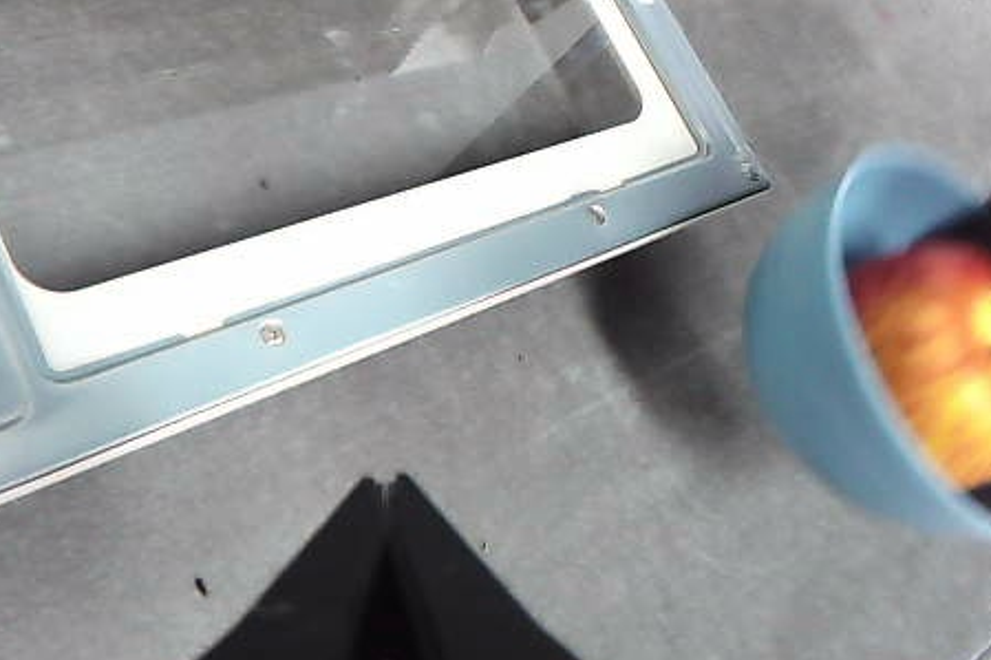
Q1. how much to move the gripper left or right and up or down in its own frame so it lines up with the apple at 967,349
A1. 17.2 centimeters to the right; 5.9 centimeters down

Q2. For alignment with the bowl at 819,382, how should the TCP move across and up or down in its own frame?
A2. 12.7 centimeters to the right; 6.7 centimeters down

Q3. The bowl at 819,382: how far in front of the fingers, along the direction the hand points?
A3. About 16.3 centimeters

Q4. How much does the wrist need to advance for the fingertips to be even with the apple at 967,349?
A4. About 16.7 centimeters

